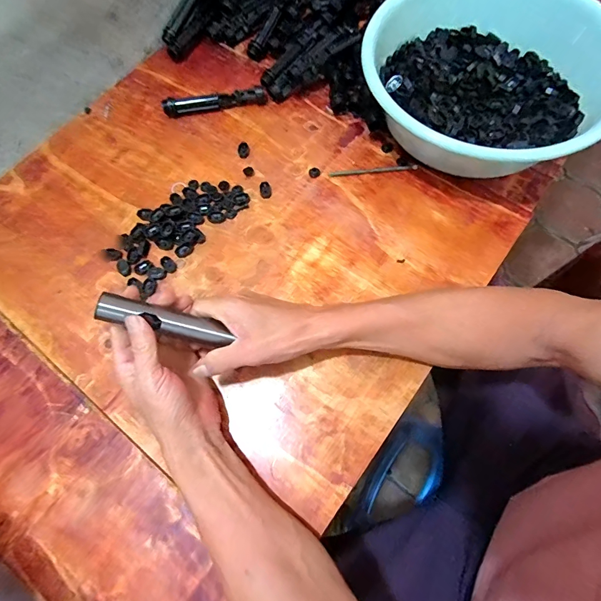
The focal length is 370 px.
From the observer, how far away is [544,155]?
0.385 meters

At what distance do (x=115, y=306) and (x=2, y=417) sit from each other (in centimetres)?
20.7

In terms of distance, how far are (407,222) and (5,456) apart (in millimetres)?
517

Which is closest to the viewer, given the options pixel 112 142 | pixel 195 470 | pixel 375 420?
pixel 195 470

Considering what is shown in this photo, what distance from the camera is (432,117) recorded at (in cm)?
46.6

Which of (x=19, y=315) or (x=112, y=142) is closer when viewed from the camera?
(x=19, y=315)

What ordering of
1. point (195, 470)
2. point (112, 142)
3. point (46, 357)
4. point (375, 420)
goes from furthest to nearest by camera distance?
1. point (112, 142)
2. point (46, 357)
3. point (375, 420)
4. point (195, 470)

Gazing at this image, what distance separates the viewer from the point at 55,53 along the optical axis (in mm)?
484

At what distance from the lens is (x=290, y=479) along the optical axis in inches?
14.65

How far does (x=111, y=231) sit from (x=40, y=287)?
10.7 cm

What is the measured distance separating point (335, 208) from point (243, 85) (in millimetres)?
250

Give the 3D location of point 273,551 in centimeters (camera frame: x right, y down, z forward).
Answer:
(-2.2, 20.8, 30.7)

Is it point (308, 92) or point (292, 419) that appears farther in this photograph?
point (308, 92)

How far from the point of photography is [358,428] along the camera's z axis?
382mm

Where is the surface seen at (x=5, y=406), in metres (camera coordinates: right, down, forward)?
(-0.322, 0.116, 0.405)

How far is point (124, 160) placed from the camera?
20.26 inches

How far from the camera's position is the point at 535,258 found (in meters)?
1.133

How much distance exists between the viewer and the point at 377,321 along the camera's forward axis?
0.356 m

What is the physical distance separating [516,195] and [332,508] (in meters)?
0.433

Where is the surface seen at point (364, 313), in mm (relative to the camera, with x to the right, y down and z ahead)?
(62, 13, 358)

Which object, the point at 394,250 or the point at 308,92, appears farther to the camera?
the point at 308,92

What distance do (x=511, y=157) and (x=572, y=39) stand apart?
0.228 m

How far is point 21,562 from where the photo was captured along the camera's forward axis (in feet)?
1.153
